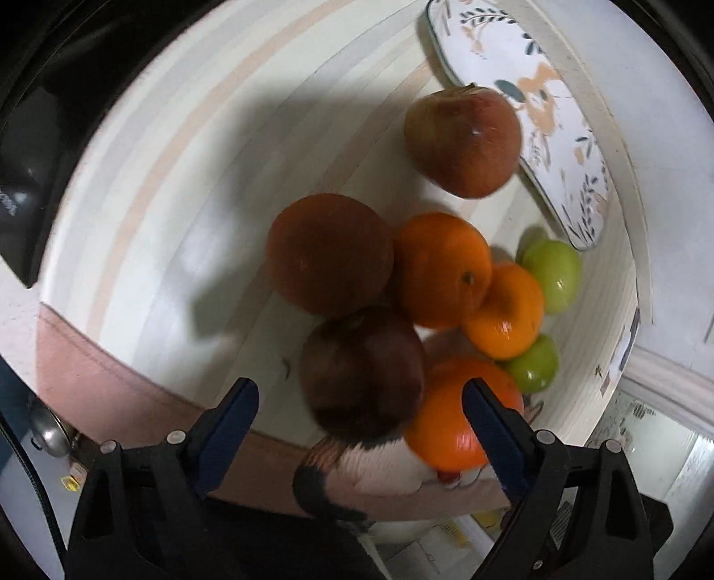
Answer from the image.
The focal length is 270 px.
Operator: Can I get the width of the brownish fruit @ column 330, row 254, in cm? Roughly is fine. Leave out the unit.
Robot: 5
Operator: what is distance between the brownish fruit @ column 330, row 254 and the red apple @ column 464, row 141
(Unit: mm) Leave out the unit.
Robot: 75
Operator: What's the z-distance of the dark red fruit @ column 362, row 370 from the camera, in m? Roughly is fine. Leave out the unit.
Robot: 0.11
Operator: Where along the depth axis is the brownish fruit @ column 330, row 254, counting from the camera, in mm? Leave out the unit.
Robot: 94
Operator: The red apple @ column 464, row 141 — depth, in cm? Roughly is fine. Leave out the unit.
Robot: 9
